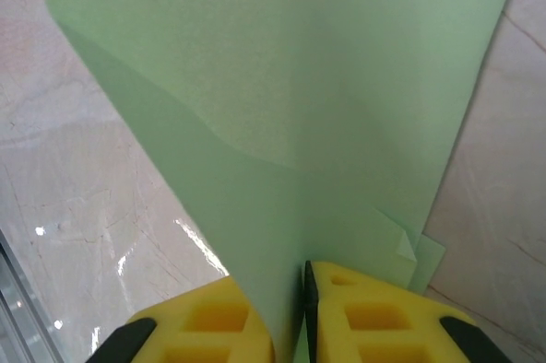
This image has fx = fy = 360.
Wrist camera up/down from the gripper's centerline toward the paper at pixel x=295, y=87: up
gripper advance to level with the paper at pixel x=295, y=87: 2 centimetres
